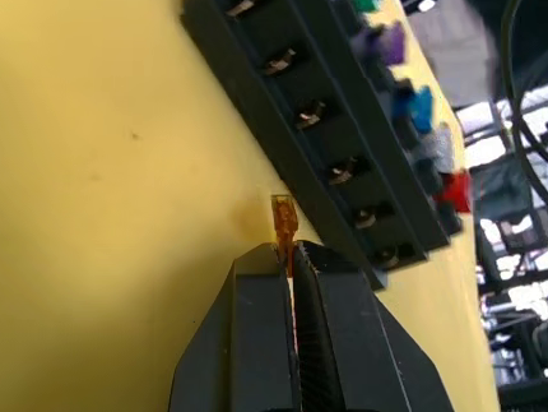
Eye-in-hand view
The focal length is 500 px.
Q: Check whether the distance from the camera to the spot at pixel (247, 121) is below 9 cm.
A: No.
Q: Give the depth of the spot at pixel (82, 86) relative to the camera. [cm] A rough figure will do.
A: By my estimate, the spot at pixel (82, 86) is 9 cm from the camera.
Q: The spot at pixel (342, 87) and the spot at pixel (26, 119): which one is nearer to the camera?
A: Of the spot at pixel (342, 87) and the spot at pixel (26, 119), nearest the camera position is the spot at pixel (26, 119).
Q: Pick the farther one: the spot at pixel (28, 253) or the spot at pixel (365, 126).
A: Ranking the spot at pixel (28, 253) and the spot at pixel (365, 126) by depth, the farther comes out as the spot at pixel (365, 126).
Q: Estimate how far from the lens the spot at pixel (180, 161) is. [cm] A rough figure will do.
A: The distance between the lens and the spot at pixel (180, 161) is 10 cm.
